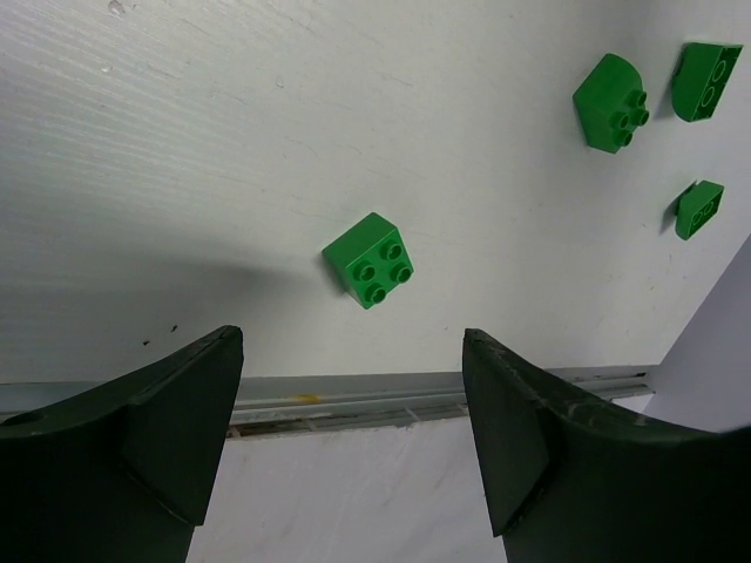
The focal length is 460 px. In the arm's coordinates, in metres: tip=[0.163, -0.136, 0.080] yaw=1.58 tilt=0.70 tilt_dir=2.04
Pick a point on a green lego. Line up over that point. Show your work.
Green lego: at (608, 100)
Going straight down, the gripper lands at: (256, 252)
Offset right in the picture ≈ 0.211 m
Offset up in the picture ≈ 0.039 m
Picture right, in the arm's axes = (cos(yaw), sin(yaw)) = (cos(1.58), sin(1.58)) = (-0.009, 1.000)
Picture up, in the arm's axes = (-sin(yaw), cos(yaw)) = (-1.000, -0.009)
Move = offset right * picture right + offset up * picture up = 0.211 * (-0.009, 1.000) + 0.039 * (-1.000, -0.009) = (-0.041, 0.211) m
New position = tip + move = (0.163, -0.136) + (-0.041, 0.211) = (0.122, 0.075) m
Distance to move = sqrt((-0.041)^2 + 0.211^2) = 0.215 m
Already lined up (within 0.02 m)? 0.215 >= 0.02, so no
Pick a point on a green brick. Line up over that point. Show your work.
Green brick: at (705, 65)
Going straight down, the gripper lands at: (256, 252)
Offset right in the picture ≈ 0.310 m
Offset up in the picture ≈ 0.049 m
Picture right, in the arm's axes = (cos(yaw), sin(yaw)) = (cos(1.58), sin(1.58)) = (-0.009, 1.000)
Picture up, in the arm's axes = (-sin(yaw), cos(yaw)) = (-1.000, -0.009)
Move = offset right * picture right + offset up * picture up = 0.310 * (-0.009, 1.000) + 0.049 * (-1.000, -0.009) = (-0.052, 0.310) m
New position = tip + move = (0.163, -0.136) + (-0.052, 0.310) = (0.111, 0.174) m
Distance to move = sqrt((-0.052)^2 + 0.310^2) = 0.314 m
Already lined up (within 0.02 m)? 0.314 >= 0.02, so no
